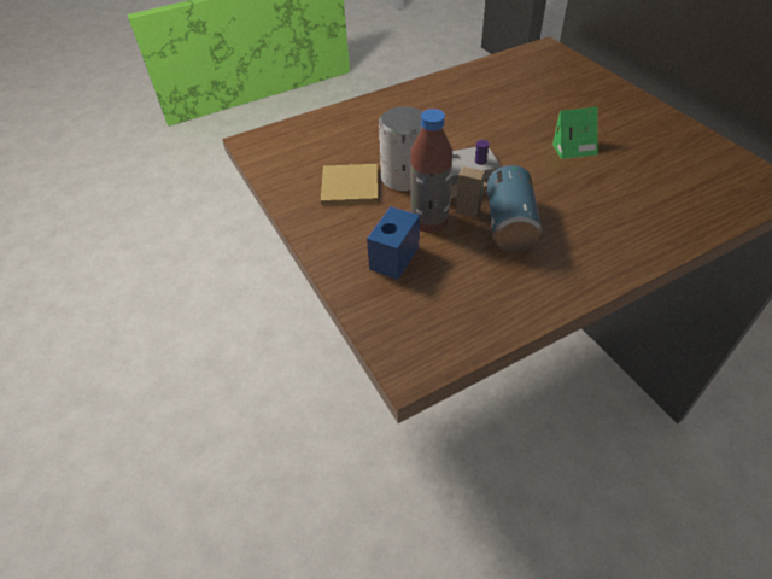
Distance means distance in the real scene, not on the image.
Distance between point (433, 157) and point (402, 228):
10cm
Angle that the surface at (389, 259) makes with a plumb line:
0 deg
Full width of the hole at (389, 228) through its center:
2cm
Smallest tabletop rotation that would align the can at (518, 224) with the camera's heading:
5 deg
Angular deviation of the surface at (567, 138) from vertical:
33 deg
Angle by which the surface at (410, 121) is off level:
0 deg
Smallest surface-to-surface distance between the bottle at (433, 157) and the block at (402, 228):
3cm
